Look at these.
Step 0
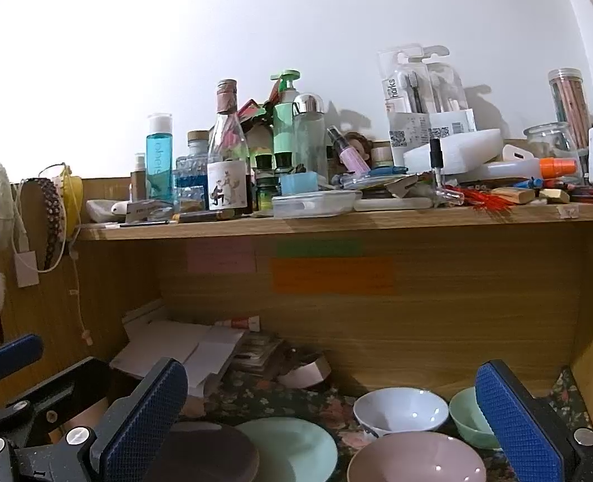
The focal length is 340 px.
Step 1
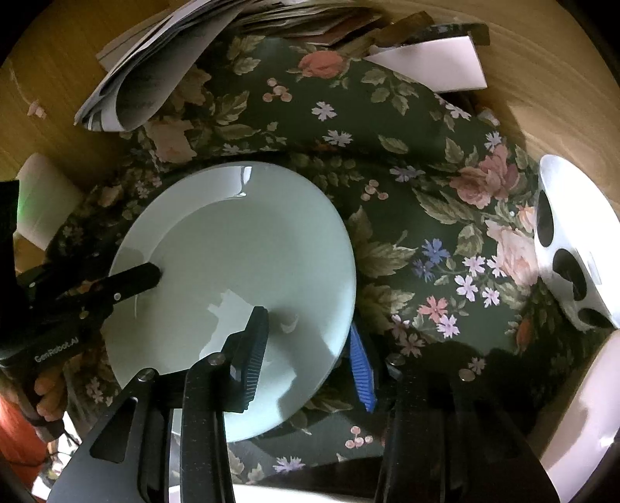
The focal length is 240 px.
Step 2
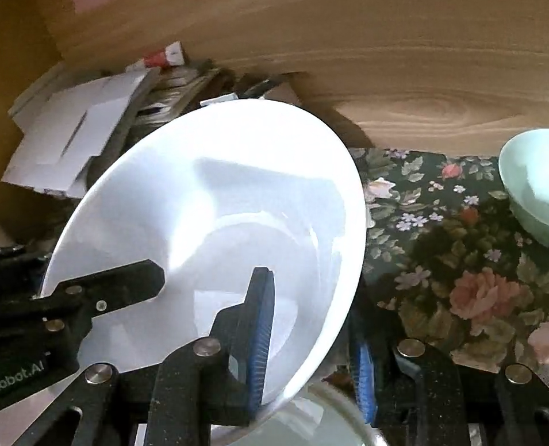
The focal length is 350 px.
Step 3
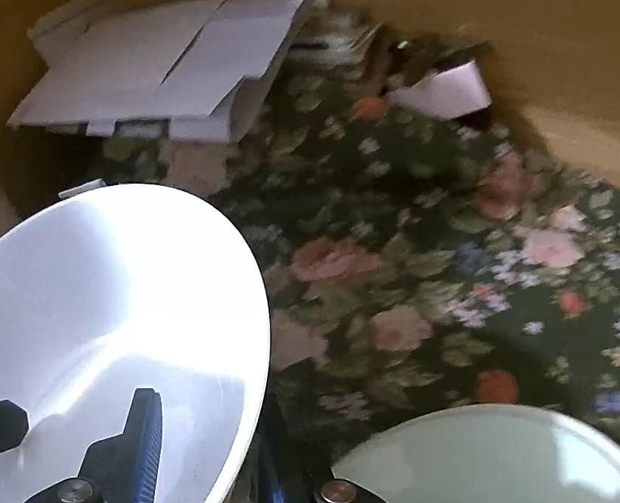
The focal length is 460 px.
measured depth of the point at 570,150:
357 millimetres
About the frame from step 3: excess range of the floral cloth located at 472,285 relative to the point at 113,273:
128 millimetres
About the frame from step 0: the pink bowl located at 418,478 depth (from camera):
331 millimetres
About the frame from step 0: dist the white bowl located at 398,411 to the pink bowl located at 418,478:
158 millimetres
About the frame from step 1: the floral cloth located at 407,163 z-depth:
131 millimetres
